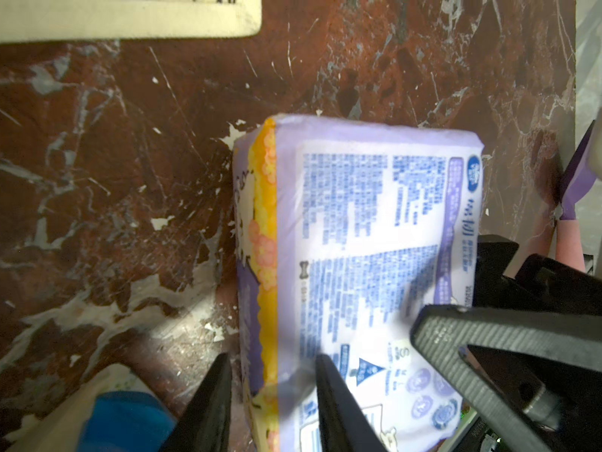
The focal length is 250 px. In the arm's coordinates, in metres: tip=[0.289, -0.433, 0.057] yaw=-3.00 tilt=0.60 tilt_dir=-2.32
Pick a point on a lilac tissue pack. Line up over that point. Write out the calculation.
Lilac tissue pack: at (366, 218)
Spot straight below the gripper: (276, 368)
Offset right in the image ~ 0.027 m
Offset up in the image ~ 0.053 m
Image right, in the arm's axes = (cos(yaw), sin(yaw)) = (cos(-3.00), sin(-3.00)) = (-0.990, -0.141)
Image up, in the arm's axes = (-sin(yaw), cos(yaw)) = (0.141, -0.990)
Move = offset right * image right + offset up * image up = 0.027 * (-0.990, -0.141) + 0.053 * (0.141, -0.990) = (-0.019, -0.056) m
Target = tip + move = (0.289, -0.433) + (-0.019, -0.056) = (0.270, -0.489) m
Distance to move = sqrt((-0.019)**2 + (-0.056)**2) = 0.059 m
Lined up before the move (within 0.02 m)? 0.059 >= 0.02, so no
